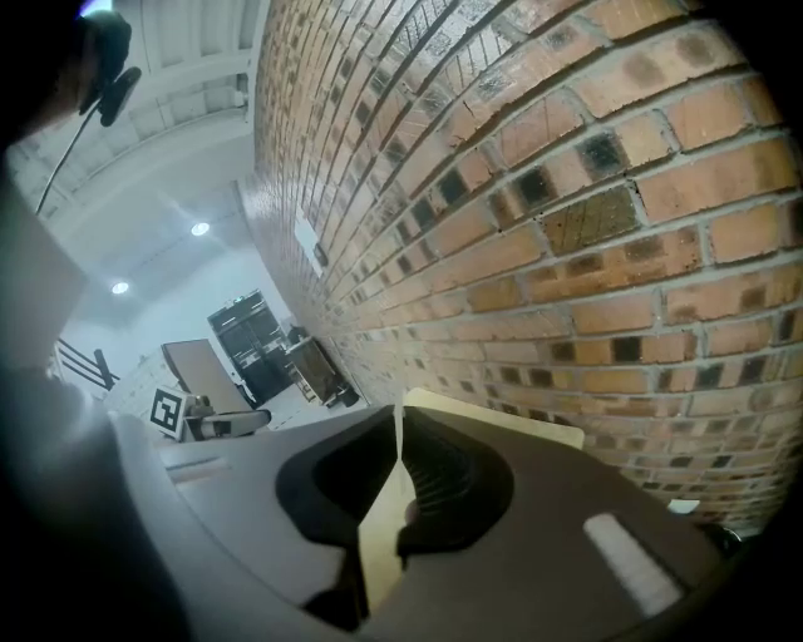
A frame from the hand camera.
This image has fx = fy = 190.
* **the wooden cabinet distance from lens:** 252.6 cm.
